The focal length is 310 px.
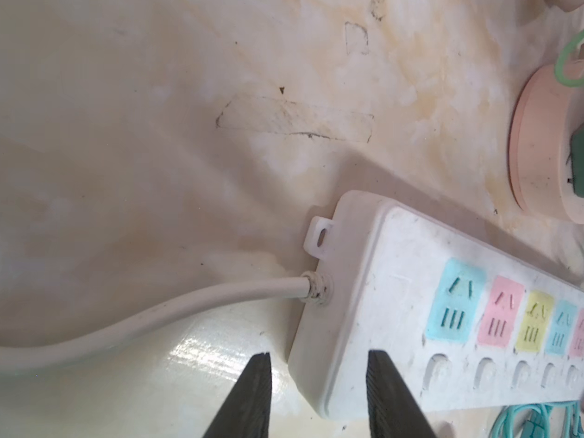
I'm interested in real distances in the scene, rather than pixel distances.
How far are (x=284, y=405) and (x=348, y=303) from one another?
0.201 feet

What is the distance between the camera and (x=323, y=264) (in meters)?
0.127

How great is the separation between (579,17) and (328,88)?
233mm

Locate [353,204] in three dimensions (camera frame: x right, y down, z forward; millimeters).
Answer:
(25, -6, 121)

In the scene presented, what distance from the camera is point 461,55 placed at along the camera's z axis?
15.4 centimetres

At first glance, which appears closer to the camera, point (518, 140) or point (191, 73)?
point (191, 73)

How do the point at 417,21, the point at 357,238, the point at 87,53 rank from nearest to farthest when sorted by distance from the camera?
the point at 87,53 → the point at 357,238 → the point at 417,21

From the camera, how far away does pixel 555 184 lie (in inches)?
6.71

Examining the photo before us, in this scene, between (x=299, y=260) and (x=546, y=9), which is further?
(x=546, y=9)

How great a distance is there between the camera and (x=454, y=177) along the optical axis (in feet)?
0.552

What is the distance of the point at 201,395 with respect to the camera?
12.3 cm

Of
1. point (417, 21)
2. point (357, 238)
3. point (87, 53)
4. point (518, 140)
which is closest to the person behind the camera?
point (87, 53)

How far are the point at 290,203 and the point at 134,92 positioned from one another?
0.063 metres

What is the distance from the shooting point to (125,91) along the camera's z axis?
9.4 cm

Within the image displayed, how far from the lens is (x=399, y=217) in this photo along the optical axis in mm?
111

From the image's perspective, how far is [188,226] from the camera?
0.109m

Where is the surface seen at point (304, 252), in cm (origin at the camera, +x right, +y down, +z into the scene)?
(0.6, 1.3, 13.2)

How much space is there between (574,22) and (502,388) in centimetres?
24.3

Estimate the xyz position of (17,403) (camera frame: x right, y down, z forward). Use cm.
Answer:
(-7.6, 4.8, 9.8)

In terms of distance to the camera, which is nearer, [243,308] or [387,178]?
[243,308]

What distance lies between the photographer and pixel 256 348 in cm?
13.0

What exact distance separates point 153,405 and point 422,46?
0.587 ft
